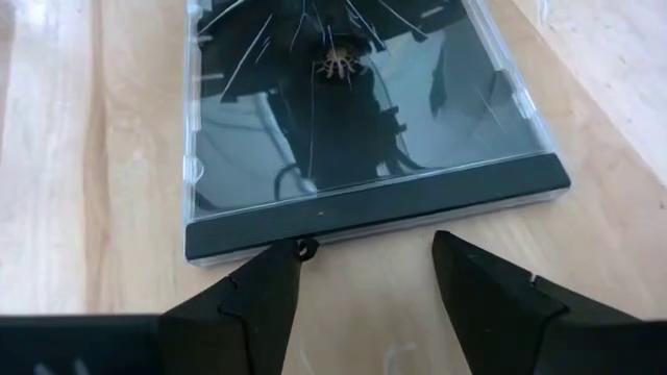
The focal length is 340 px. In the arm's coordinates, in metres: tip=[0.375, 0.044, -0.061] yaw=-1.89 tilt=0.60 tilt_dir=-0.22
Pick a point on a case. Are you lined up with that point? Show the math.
Case: at (367, 130)
Spot straight below the gripper: (366, 248)
Offset right in the image ≈ 0.000 m
Offset up in the image ≈ 0.043 m
Image right, in the arm's axes = (cos(yaw), sin(yaw)) = (cos(-1.89), sin(-1.89)) = (-0.314, -0.949)
Image up, in the arm's axes = (-sin(yaw), cos(yaw)) = (0.949, -0.314)
Move = offset right × image right + offset up × image up = 0.000 × (-0.314, -0.949) + 0.043 × (0.949, -0.314) = (0.041, -0.014) m
Goal = tip + move = (0.375, 0.044) + (0.041, -0.014) = (0.416, 0.030) m
Length of the move = √(0.041² + (-0.014)²) = 0.043 m
Lined up (within 0.02 m)? 0.043 ≥ 0.02, so no
